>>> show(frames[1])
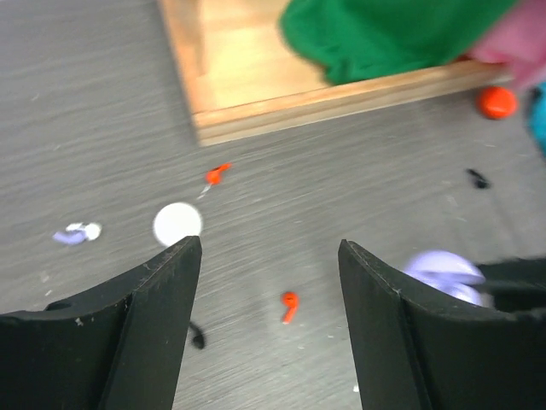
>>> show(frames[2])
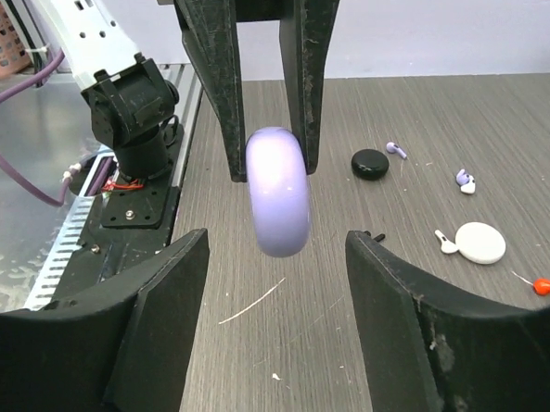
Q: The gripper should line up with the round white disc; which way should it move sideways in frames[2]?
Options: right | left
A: right
